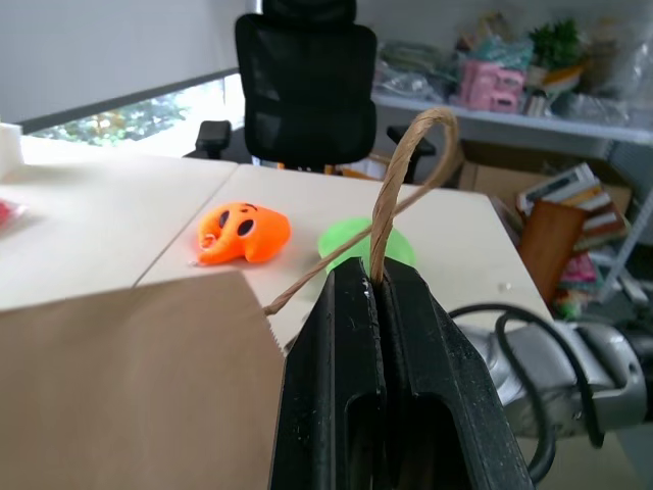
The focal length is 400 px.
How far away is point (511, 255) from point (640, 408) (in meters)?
0.303

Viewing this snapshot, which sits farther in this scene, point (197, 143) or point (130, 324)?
point (197, 143)

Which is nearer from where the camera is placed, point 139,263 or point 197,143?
point 139,263

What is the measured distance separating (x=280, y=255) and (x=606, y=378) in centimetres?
30.6

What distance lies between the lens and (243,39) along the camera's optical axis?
1.170 meters

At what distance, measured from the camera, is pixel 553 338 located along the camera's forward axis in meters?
0.235

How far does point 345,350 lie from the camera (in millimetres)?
63

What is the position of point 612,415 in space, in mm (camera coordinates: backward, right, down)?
(-216, 157, 93)

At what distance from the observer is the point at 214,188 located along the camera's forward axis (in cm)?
58.8

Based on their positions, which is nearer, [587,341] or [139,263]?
[587,341]

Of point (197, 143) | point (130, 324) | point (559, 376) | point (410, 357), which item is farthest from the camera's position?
point (197, 143)

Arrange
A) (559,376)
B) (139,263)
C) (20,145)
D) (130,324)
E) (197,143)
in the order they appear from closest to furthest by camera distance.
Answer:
1. (130,324)
2. (559,376)
3. (139,263)
4. (20,145)
5. (197,143)

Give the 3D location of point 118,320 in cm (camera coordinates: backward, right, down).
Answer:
(-16.4, -8.4, 3.0)

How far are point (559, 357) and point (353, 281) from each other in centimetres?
20.3

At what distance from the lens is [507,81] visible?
1330mm

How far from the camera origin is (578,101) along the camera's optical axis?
1.368 meters

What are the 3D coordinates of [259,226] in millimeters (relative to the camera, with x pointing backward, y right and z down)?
(-411, -66, -21)

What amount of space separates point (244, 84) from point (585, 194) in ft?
3.782

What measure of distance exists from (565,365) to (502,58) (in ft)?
4.430

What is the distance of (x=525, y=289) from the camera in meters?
0.439

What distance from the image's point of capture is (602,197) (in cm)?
130.2

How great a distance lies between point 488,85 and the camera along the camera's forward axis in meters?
1.335
